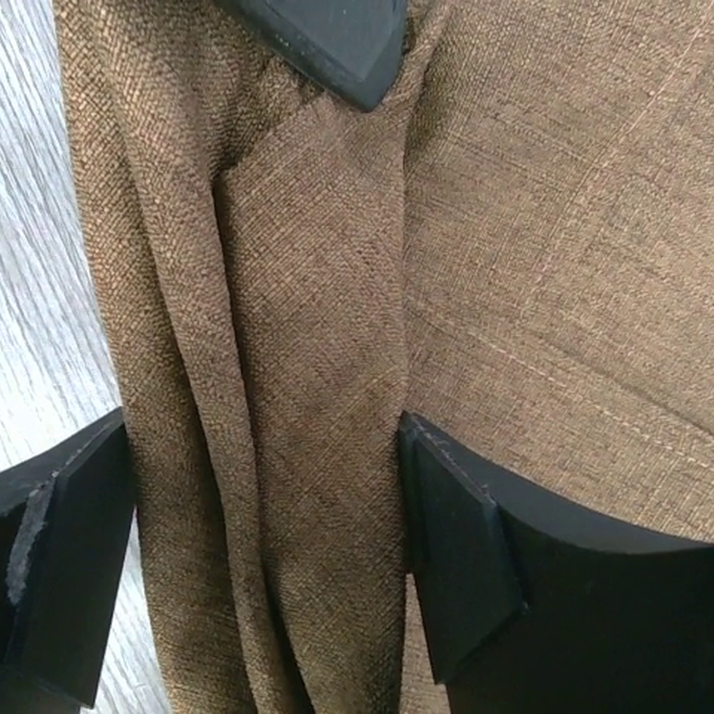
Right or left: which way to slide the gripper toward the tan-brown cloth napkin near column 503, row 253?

right

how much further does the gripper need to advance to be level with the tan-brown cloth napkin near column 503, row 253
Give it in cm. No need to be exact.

4

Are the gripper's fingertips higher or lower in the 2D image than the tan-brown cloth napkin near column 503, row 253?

lower

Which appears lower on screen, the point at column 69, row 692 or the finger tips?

the point at column 69, row 692

